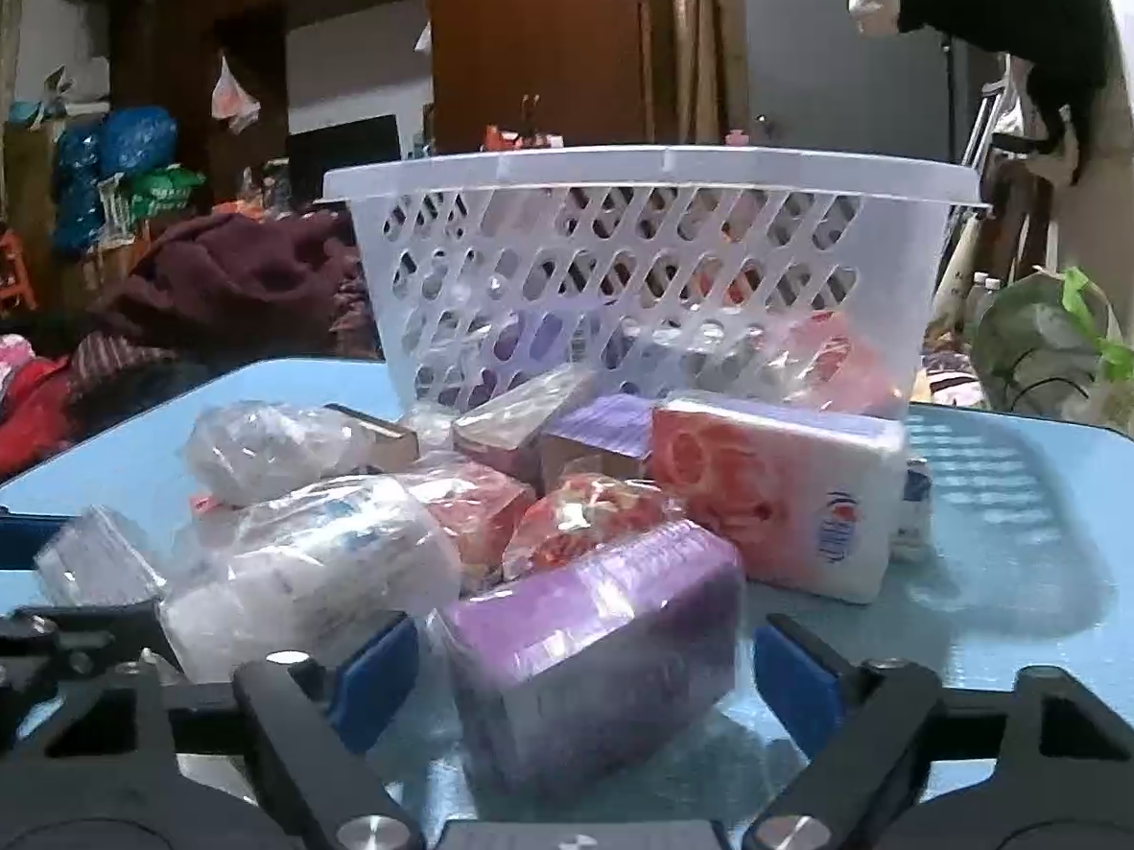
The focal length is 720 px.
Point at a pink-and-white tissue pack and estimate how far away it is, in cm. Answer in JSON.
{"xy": [780, 486], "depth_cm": 19.7}
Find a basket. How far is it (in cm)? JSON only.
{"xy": [655, 165], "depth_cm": 23.3}
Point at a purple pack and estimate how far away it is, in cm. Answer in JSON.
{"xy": [598, 640], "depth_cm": 11.7}
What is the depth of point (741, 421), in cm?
19.9
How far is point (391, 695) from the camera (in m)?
0.112
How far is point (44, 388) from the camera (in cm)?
90.2
